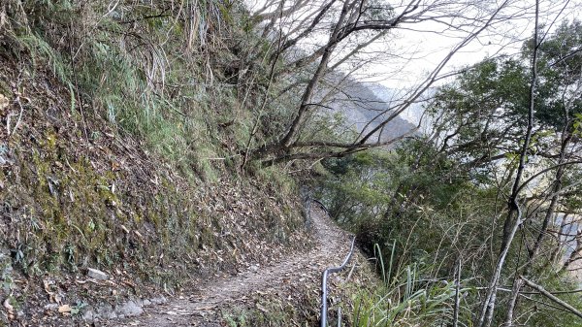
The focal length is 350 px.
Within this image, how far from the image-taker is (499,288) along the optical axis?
194 cm

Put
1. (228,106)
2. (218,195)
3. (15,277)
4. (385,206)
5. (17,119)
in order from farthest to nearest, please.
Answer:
(385,206), (228,106), (218,195), (17,119), (15,277)

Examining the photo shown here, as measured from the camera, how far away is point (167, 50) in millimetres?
4449

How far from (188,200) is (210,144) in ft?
5.79

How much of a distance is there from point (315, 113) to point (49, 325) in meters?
7.74

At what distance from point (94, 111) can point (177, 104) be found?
64.3 inches

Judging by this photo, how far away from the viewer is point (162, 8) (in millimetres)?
3658

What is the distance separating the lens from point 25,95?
2.79m

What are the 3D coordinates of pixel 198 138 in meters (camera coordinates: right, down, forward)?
(-1.42, -0.39, 5.34)

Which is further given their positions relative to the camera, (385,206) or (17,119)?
(385,206)

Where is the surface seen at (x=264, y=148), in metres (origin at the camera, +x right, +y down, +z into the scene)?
(-0.52, -0.28, 6.80)

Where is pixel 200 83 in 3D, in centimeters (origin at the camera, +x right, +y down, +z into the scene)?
(-131, -115, 507)

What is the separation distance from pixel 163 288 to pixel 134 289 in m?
0.36

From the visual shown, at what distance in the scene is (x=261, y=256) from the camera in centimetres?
516

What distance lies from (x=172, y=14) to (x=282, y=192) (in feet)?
16.2

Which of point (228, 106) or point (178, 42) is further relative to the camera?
point (228, 106)

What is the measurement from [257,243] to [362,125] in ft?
23.1

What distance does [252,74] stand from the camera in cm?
695

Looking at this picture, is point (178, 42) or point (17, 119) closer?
point (17, 119)

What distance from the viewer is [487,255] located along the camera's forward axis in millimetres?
6066

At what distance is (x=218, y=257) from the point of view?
4199mm

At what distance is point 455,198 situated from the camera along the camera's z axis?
27.7 feet

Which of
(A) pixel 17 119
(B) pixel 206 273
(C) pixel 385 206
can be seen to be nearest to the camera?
(A) pixel 17 119
